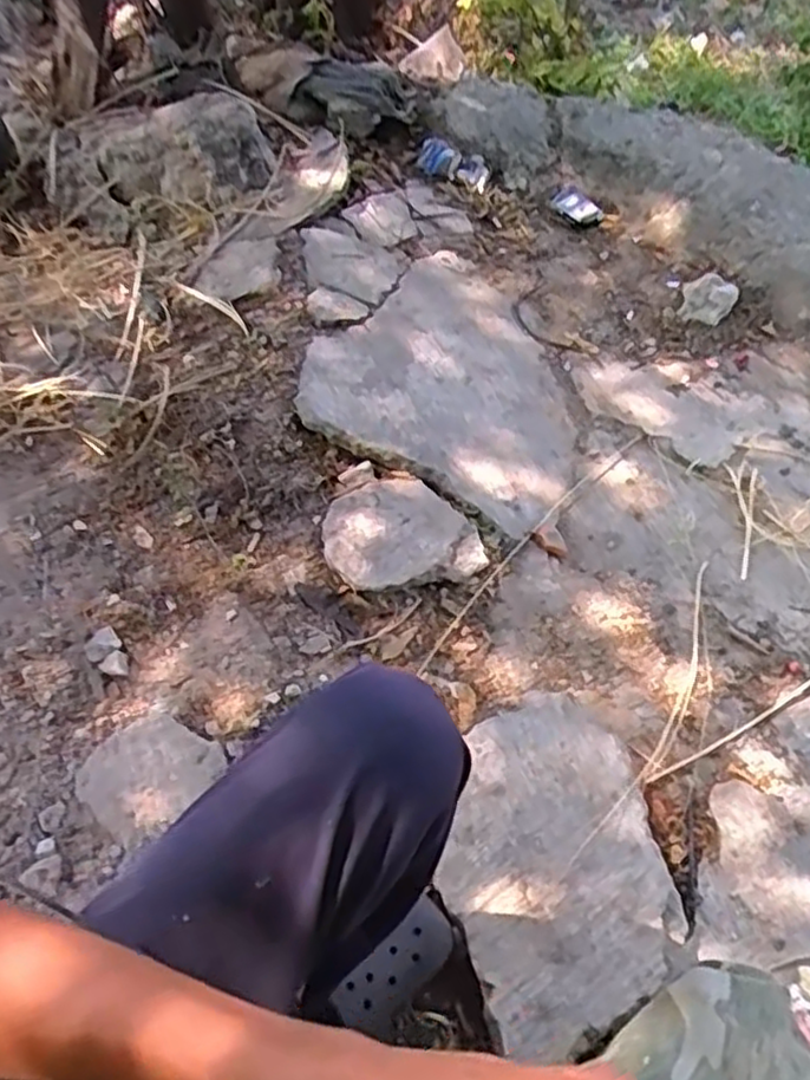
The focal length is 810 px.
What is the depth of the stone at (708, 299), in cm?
147.4
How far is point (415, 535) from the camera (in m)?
1.17
